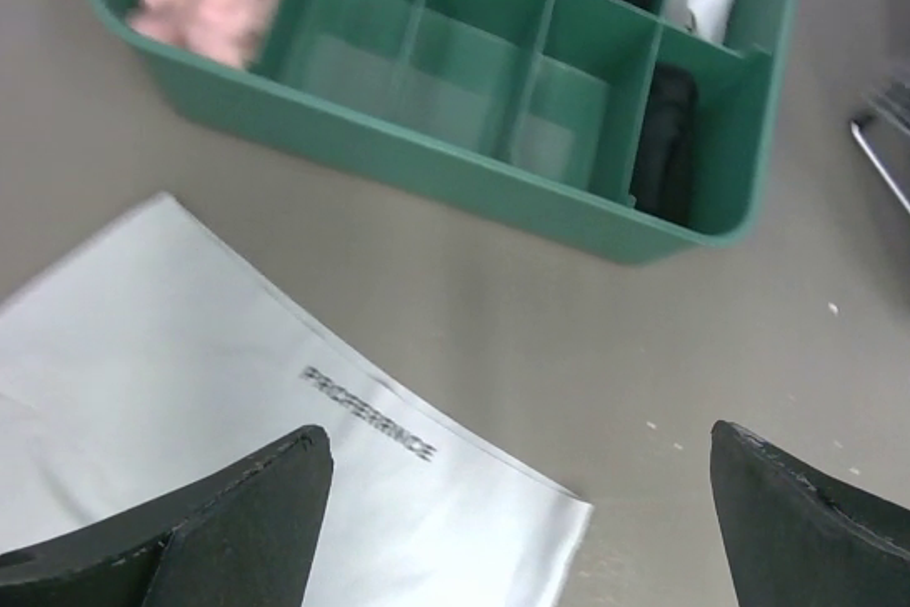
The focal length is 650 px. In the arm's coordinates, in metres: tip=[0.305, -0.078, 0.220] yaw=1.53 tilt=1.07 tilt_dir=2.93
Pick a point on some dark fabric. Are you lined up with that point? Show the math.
Dark fabric: pixel (662, 179)
Spot straight below the gripper: (409, 456)
Gap right in the picture ≈ 0.128 m
Gap up in the picture ≈ 0.150 m
Picture right, in the arm's axes = (cos(yaw), sin(yaw)) = (cos(1.53), sin(1.53)) = (0.041, 0.999)
Picture up, in the arm's axes = (-sin(yaw), cos(yaw)) = (-0.999, 0.041)
Move = gap right × picture right + gap up × picture up = 0.128 × (0.041, 0.999) + 0.150 × (-0.999, 0.041) = (-0.145, 0.134) m
Target = tip + move = (0.305, -0.078) + (-0.145, 0.134) = (0.160, 0.056) m
Distance to move = √((-0.145)² + 0.134²) = 0.197 m
Lined up (within 0.02 m)? 0.197 ≥ 0.02, so no
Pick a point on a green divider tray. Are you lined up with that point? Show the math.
Green divider tray: pixel (477, 84)
Spot straight below the gripper: (409, 456)
Gap right in the picture ≈ 0.031 m
Gap up in the picture ≈ 0.213 m
Picture right, in the arm's axes = (cos(yaw), sin(yaw)) = (cos(1.53), sin(1.53)) = (0.041, 0.999)
Picture up, in the arm's axes = (-sin(yaw), cos(yaw)) = (-0.999, 0.041)
Move = gap right × picture right + gap up × picture up = 0.031 × (0.041, 0.999) + 0.213 × (-0.999, 0.041) = (-0.212, 0.040) m
Target = tip + move = (0.305, -0.078) + (-0.212, 0.040) = (0.093, -0.038) m
Distance to move = √((-0.212)² + 0.040²) = 0.216 m
Lined up (within 0.02 m)? 0.216 ≥ 0.02, so no
